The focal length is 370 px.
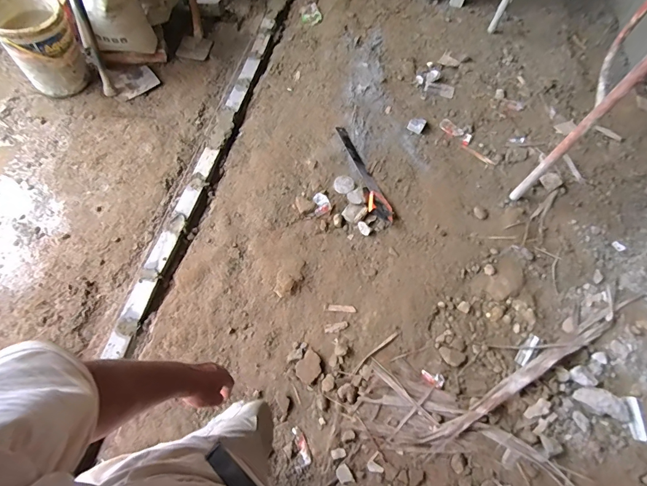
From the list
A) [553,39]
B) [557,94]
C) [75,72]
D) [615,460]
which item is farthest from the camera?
[553,39]

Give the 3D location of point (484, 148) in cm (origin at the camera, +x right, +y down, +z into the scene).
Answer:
(79.7, -46.7, 181.5)

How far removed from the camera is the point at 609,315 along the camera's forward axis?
1466 mm

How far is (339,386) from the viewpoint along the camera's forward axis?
4.352 ft

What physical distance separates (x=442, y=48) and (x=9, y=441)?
2407 millimetres

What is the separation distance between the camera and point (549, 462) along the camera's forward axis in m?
1.222

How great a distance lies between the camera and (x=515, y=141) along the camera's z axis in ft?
6.002

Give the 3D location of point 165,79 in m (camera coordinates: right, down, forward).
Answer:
(-0.861, -0.889, 2.001)

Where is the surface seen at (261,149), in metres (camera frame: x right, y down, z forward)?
(-0.302, -0.453, 1.787)

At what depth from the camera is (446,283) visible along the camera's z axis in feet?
4.944

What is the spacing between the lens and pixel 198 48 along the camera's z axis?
2067 mm

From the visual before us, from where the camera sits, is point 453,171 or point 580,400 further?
point 453,171

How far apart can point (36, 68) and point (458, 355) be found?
7.295 ft

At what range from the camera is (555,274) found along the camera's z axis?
1553 mm

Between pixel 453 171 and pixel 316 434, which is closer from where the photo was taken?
pixel 316 434

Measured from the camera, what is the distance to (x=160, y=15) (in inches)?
76.67

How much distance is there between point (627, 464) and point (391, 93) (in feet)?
5.878

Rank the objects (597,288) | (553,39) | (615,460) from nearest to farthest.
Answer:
(615,460), (597,288), (553,39)

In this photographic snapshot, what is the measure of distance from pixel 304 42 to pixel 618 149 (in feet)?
5.694

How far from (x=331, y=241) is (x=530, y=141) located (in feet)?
3.734

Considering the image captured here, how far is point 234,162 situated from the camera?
1.755m

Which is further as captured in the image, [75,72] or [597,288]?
[75,72]

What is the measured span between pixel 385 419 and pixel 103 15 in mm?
2096
